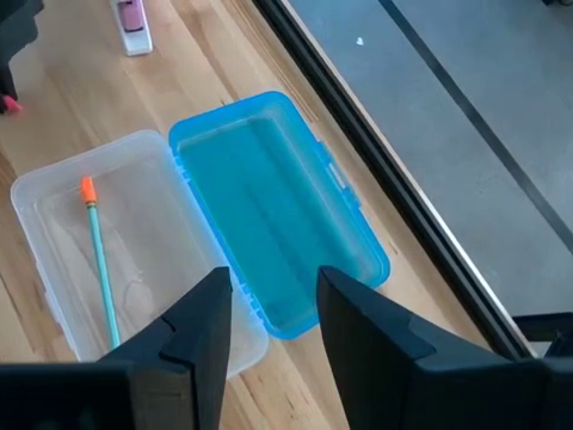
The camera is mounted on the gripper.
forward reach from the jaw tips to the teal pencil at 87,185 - 23.2 cm
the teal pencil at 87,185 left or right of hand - left
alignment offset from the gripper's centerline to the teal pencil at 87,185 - left by 14.6 cm, then down by 3.8 cm
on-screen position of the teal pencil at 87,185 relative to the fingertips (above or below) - above
